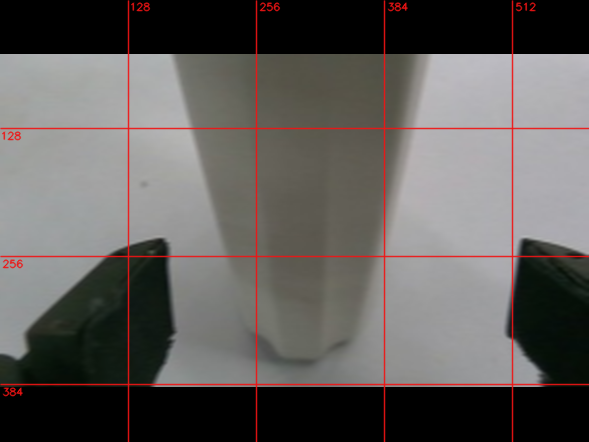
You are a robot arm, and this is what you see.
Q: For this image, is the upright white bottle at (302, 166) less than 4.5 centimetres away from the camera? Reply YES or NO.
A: NO
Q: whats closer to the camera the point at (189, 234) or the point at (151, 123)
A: The point at (189, 234)
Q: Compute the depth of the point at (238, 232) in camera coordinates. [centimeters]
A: 11.0 centimetres
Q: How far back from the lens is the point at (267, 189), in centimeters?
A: 9.5 centimetres
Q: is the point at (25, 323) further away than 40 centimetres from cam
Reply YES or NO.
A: NO
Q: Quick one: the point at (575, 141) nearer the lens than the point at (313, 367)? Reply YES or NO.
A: NO
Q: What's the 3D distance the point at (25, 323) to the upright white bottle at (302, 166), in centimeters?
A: 14.1 centimetres
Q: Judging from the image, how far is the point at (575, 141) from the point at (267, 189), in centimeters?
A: 18.8 centimetres
